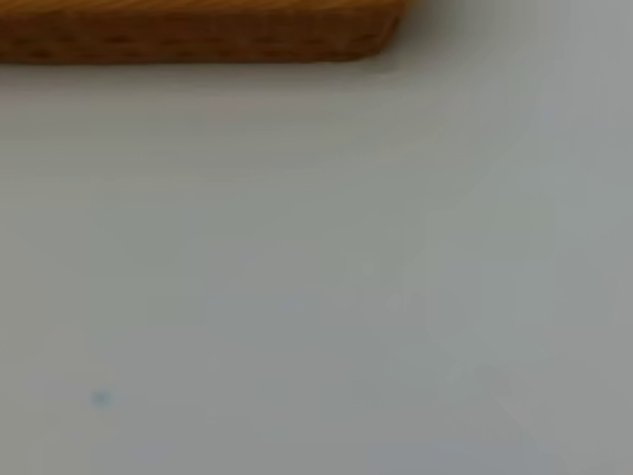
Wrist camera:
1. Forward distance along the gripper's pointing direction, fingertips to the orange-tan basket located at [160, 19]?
Around 0.406 metres forward.
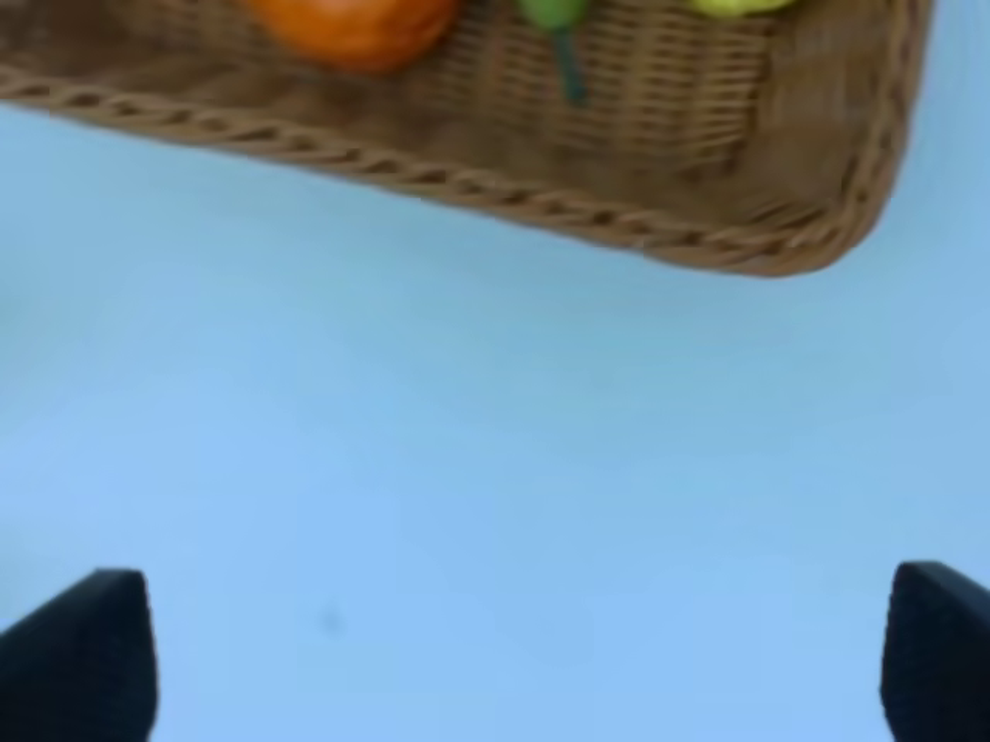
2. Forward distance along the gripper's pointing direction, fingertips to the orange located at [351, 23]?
Around 0.211 metres forward.
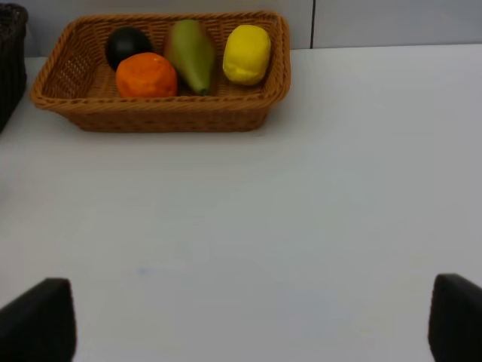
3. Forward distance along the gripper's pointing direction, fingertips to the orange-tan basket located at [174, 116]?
Around 0.410 metres forward.
